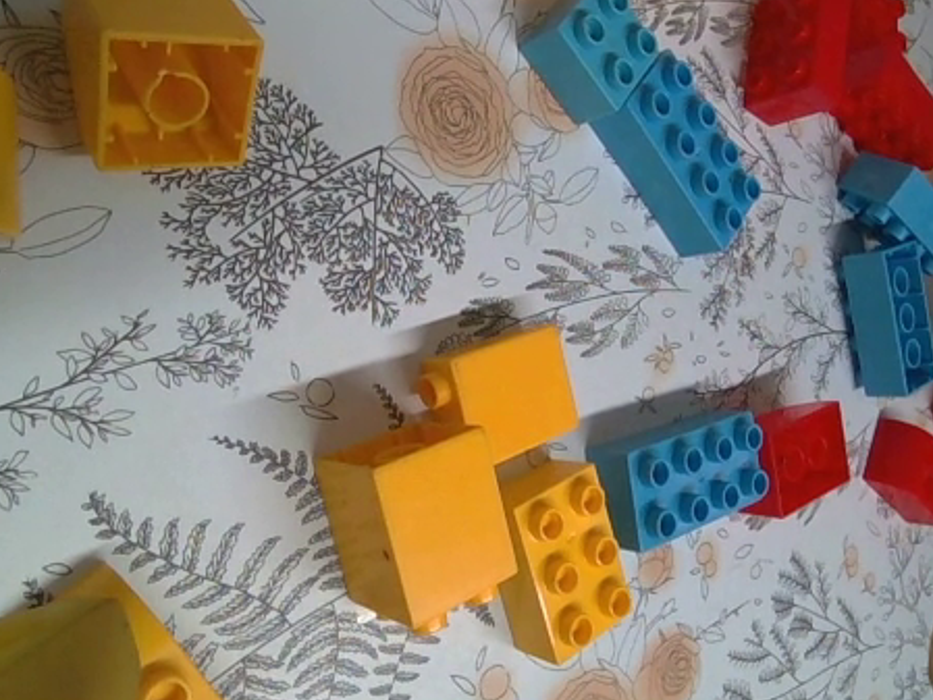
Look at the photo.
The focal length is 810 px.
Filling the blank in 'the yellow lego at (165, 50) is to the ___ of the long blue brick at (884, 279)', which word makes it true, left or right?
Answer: Left
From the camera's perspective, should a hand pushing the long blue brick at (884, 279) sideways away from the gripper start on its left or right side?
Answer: Left
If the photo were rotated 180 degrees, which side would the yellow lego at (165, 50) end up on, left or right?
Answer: Right
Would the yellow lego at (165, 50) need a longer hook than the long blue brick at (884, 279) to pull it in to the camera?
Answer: No
